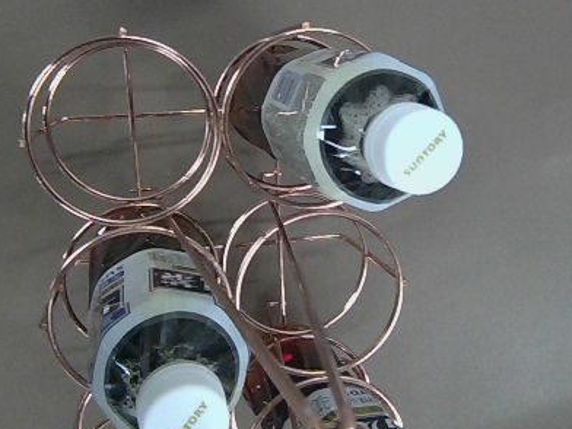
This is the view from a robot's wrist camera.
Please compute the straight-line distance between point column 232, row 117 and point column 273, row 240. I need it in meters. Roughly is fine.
Best guess: 0.11 metres.
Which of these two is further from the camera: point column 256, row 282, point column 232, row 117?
Point column 256, row 282, it's more distant.
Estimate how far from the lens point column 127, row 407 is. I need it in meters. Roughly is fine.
Approximately 0.28 metres.
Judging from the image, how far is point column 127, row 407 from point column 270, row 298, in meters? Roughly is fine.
Somewhere around 0.20 metres.
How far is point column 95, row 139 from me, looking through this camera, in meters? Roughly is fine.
About 0.44 metres.
